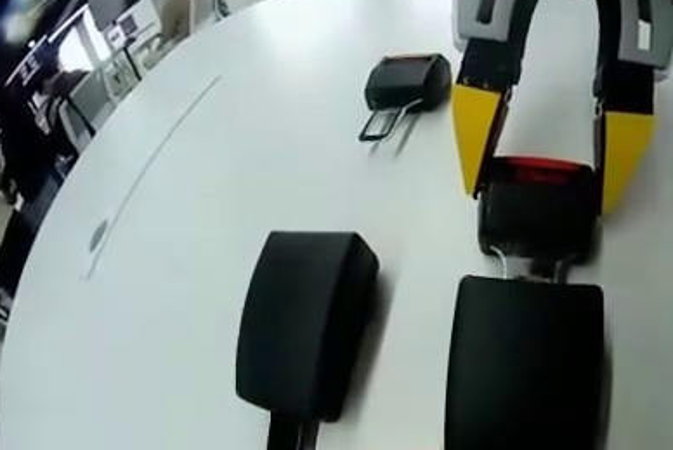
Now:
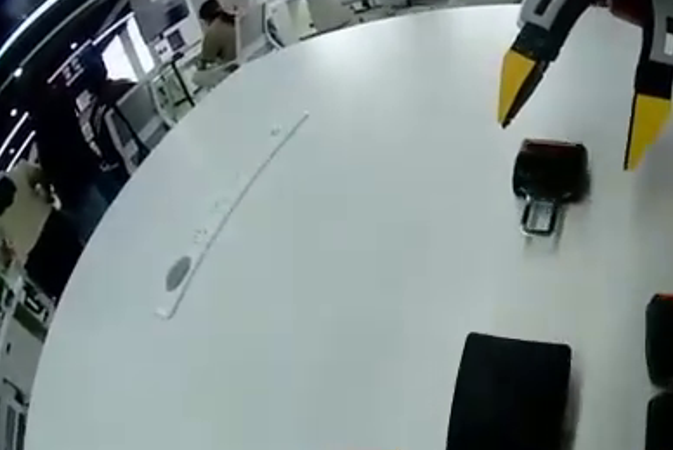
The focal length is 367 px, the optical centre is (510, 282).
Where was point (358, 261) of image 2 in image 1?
[227, 191]
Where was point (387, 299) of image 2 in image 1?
[242, 221]
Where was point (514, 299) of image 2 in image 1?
[348, 207]
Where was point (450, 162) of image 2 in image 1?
[324, 93]
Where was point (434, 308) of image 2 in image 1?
[277, 223]
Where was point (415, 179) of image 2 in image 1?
[290, 113]
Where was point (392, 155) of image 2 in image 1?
[278, 95]
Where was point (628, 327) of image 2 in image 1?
[464, 227]
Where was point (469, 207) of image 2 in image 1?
[329, 129]
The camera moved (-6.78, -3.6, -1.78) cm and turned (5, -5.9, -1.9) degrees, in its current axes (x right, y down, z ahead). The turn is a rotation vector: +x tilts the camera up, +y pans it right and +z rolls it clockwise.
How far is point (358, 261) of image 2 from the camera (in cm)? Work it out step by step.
Same point in image 1: (227, 191)
Lens distortion: too large to triangulate
Estimated depth ≈ 23.1 cm
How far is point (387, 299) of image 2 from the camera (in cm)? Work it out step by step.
Same point in image 1: (242, 221)
Lens distortion: too large to triangulate
Estimated depth ≈ 21.3 cm
